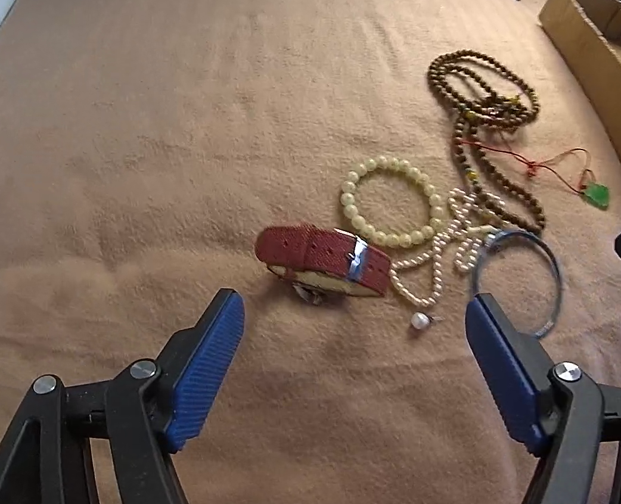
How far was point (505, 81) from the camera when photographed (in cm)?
25.7

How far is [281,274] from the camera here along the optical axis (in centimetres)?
18.7

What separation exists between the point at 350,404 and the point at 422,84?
0.225m

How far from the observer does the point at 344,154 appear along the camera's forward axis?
22.3cm

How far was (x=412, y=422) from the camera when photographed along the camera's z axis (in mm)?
176

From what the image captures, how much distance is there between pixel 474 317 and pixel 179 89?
0.240 m

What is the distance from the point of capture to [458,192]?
21.5 cm

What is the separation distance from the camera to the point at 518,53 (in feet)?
0.889

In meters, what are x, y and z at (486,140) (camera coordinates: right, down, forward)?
(0.125, -0.077, 0.232)

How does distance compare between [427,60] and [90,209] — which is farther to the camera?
[427,60]

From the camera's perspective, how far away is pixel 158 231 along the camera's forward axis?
202 mm

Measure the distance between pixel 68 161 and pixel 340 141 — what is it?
192 millimetres

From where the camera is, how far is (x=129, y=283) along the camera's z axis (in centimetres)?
19.2

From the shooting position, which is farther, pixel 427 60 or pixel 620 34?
pixel 620 34

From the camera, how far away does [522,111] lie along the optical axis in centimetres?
23.1

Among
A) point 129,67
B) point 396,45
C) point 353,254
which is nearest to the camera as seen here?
point 353,254

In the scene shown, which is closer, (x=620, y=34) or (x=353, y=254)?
(x=353, y=254)

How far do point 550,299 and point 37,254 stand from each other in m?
0.330

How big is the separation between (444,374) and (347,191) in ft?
0.389

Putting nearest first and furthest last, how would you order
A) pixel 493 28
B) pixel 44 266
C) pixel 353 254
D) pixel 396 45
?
pixel 353 254, pixel 44 266, pixel 396 45, pixel 493 28

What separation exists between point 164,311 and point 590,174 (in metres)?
0.321

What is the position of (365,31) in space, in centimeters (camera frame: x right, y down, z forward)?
(4.3, -18.4, 26.5)

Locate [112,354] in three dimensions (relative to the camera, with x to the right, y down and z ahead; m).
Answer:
(-0.111, 0.060, 0.179)
